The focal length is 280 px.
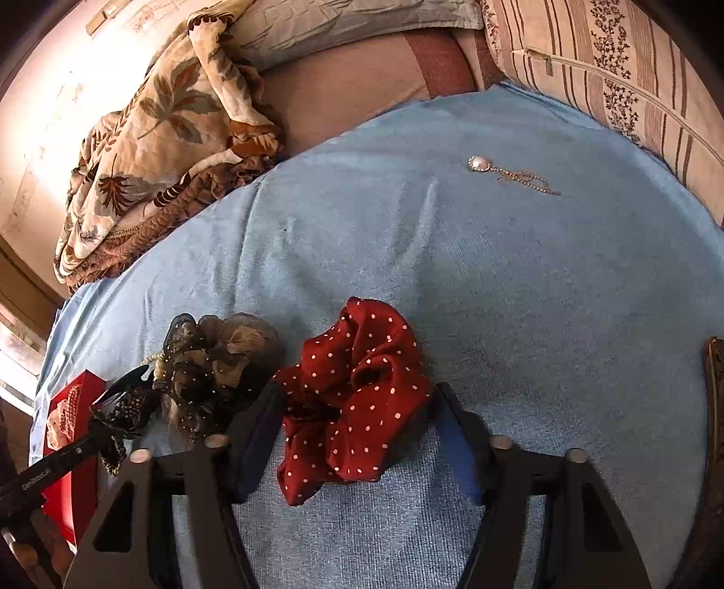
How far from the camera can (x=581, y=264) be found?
0.417 feet

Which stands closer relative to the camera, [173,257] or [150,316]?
[150,316]

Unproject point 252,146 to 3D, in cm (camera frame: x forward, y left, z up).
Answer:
(35.3, 16.3, 25.8)

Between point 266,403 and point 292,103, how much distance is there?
436 millimetres

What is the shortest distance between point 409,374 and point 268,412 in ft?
0.17

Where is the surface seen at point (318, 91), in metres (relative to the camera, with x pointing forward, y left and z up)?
(0.326, 0.059, 0.341)

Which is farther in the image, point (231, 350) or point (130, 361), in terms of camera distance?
point (130, 361)

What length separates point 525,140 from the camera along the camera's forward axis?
0.681 feet

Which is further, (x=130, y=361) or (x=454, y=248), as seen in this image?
(x=130, y=361)

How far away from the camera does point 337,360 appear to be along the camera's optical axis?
0.11 m

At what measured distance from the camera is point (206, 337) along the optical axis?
0.16 m

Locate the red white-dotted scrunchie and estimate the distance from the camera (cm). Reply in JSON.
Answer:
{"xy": [362, 371], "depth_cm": 10.5}

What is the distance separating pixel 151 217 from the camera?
0.38m

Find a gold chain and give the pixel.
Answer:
(479,163)

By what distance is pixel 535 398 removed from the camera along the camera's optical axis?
0.10 metres

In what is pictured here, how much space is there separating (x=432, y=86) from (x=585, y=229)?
37.1 cm

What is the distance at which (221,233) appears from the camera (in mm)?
301

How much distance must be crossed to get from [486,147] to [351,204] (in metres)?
0.15

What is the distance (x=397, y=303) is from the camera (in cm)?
16.1
